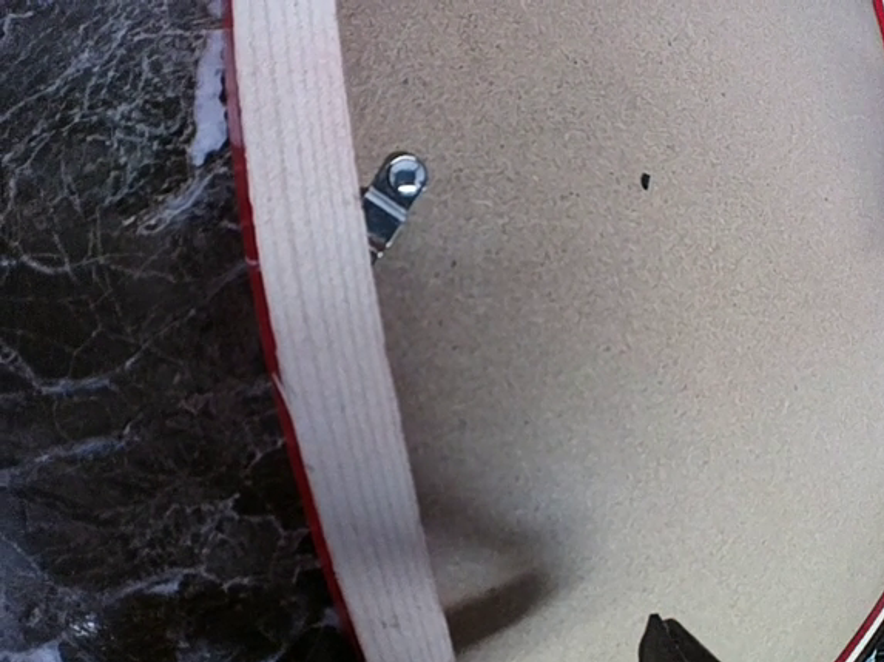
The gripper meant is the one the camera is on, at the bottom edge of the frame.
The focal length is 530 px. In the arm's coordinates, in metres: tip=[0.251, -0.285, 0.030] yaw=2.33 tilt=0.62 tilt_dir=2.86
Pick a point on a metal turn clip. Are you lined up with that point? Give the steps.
Metal turn clip: pixel (394, 198)
Where the gripper would land if lowered vertically: (458, 621)
Error right in the image ≈ -0.011 m
Error up in the image ≈ 0.085 m
Image right, in the arm's axes = (cos(yaw), sin(yaw)) = (cos(2.33), sin(2.33)) = (-0.688, 0.725)
Image up, in the arm's axes = (-sin(yaw), cos(yaw)) = (-0.725, -0.688)
Move = error right · image right + error up · image up = -0.011 · (-0.688, 0.725) + 0.085 · (-0.725, -0.688) = (-0.054, -0.066) m
Goal = tip + move = (0.251, -0.285) + (-0.054, -0.066) = (0.197, -0.351) m
Length of the move = √((-0.054)² + (-0.066)²) = 0.085 m
Lined up (within 0.02 m)? 0.085 ≥ 0.02, so no
